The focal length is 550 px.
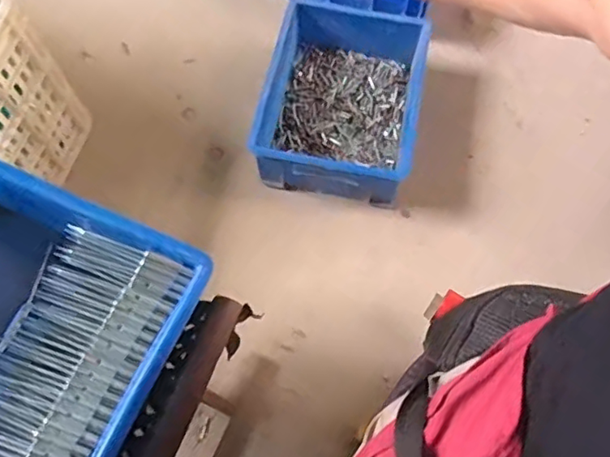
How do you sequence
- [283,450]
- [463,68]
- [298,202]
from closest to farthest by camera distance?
[283,450] < [298,202] < [463,68]

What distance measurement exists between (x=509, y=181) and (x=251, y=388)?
1.934 feet

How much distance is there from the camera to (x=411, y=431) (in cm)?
39.1

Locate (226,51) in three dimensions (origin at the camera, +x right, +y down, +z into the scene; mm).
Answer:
(-161, -371, 1150)

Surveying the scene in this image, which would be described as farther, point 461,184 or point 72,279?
point 461,184

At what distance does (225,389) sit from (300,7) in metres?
0.696

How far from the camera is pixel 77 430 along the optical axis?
538mm

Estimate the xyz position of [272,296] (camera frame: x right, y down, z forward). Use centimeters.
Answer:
(-5.3, 11.3, 94.0)

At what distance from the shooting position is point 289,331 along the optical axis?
3.021 ft

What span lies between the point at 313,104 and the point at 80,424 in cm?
69.5

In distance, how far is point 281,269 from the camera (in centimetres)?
96.4

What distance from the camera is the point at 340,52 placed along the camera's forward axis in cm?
109.8

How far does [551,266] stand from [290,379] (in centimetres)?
48.5

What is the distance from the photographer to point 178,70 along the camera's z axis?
1.131 meters

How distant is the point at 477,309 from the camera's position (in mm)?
452

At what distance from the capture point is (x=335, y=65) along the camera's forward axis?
42.64 inches

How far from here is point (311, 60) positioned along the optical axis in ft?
3.551

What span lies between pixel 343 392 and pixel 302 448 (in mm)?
104

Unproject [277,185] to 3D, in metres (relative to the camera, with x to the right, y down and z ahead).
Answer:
(-0.048, -0.080, 1.016)

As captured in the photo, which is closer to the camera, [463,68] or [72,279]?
[72,279]

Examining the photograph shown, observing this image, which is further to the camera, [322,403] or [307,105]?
[307,105]

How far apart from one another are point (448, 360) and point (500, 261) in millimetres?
588

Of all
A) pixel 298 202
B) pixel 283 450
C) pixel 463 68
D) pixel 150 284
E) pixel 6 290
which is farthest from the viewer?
pixel 463 68
